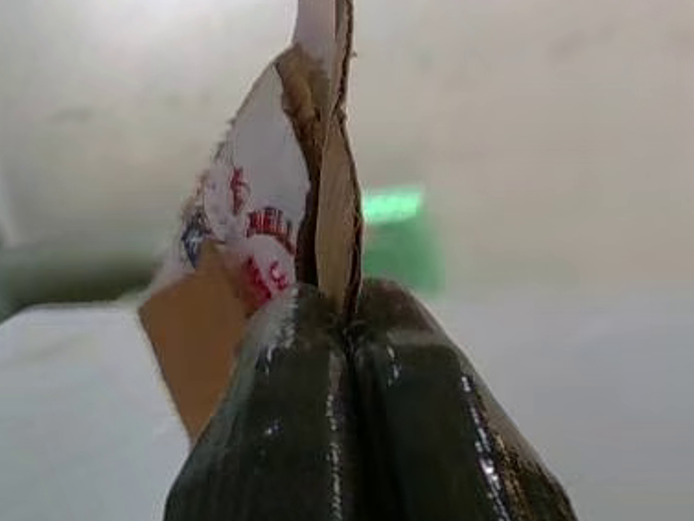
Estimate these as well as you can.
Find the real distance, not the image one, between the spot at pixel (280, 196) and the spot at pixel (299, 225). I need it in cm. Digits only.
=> 1.0
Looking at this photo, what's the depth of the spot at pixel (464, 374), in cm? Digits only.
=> 7.3
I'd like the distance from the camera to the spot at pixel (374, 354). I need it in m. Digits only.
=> 0.076
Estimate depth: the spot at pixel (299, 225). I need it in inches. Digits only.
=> 4.9
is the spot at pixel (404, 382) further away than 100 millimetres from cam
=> no
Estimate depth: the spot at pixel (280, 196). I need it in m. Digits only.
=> 0.133
